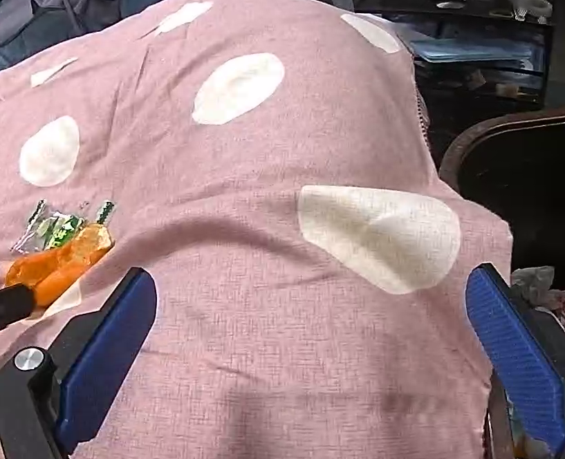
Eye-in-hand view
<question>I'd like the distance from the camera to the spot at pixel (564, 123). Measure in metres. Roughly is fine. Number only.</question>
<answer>0.28</answer>
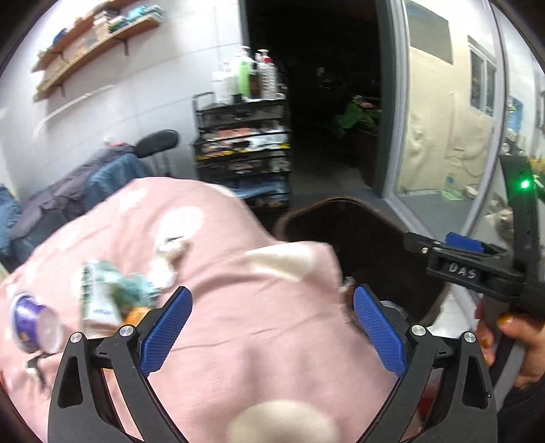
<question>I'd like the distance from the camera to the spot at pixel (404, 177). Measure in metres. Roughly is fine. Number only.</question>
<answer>1.42</answer>
